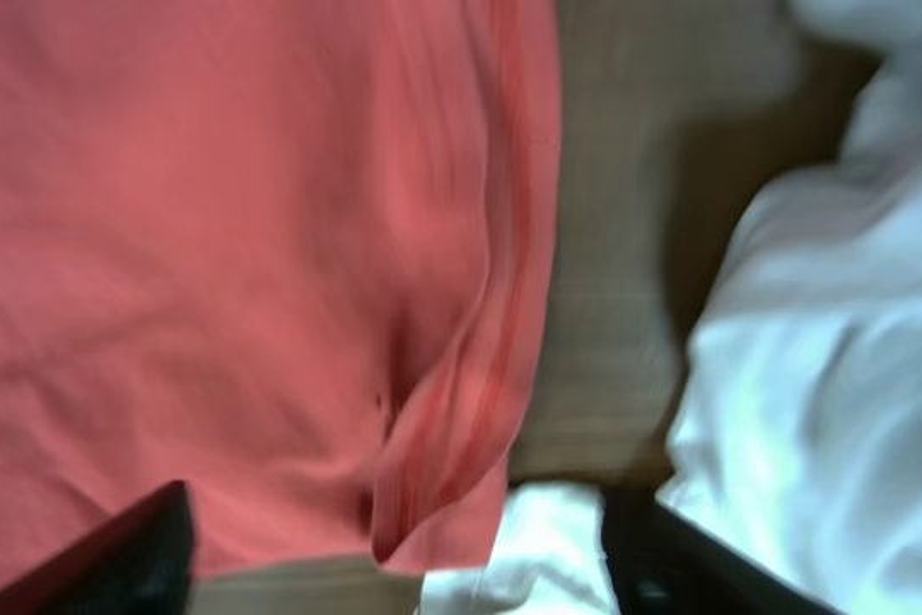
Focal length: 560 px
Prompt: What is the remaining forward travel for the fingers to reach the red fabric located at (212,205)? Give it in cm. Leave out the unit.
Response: 7.1

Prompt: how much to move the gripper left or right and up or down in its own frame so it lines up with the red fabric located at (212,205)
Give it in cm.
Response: 5.2 to the left, 3.5 up

